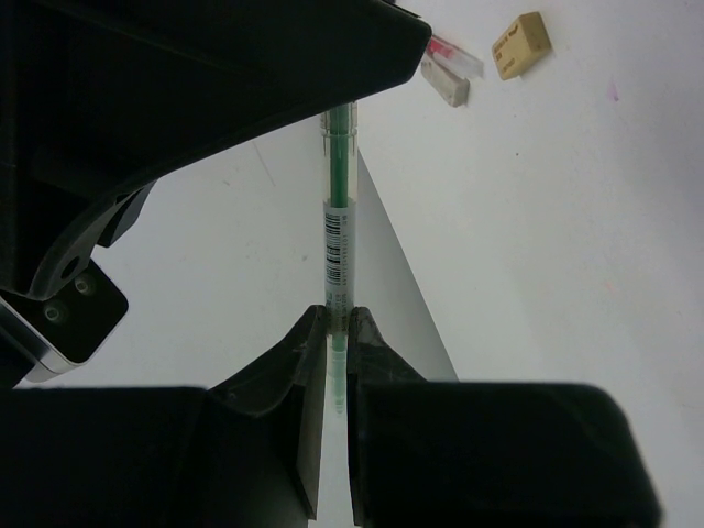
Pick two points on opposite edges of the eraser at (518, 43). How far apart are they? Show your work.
Actual size ~ 2.4 cm
Opposite edges: (507, 29), (534, 63)
Apparent size = sqrt((534 - 507)**2 + (63 - 29)**2) = 43 px
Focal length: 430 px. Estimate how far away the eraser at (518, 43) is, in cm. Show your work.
Distance = focal length * actual size / apparent size = 430 * 2.4 / 43 = 24.0 cm
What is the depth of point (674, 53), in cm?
16.9
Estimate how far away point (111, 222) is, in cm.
14.0
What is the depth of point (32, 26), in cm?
8.4
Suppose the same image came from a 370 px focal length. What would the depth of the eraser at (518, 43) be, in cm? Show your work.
Distance = focal length * actual size / apparent size = 370 * 2.4 / 43 = 20.7 cm
